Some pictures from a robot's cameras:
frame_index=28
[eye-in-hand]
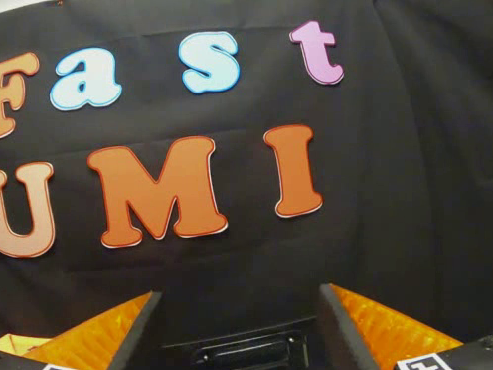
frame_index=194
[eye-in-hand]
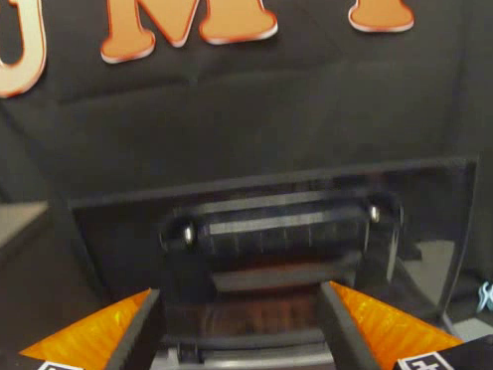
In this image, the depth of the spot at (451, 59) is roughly 23.5 in.
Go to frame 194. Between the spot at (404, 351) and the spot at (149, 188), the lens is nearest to the spot at (404, 351).
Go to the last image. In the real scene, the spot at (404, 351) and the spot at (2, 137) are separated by 37.5 in, point to point.
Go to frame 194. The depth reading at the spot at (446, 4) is 21.1 in.
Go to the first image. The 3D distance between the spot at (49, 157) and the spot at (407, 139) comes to 50.7 in.
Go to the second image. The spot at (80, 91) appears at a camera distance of 24.8 in.
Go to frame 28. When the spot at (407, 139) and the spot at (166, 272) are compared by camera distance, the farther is the spot at (407, 139).
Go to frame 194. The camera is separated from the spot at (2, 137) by 26.6 in.
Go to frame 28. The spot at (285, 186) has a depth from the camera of 40.0 in.
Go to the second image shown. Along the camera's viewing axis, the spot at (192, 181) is 28.7 in out.
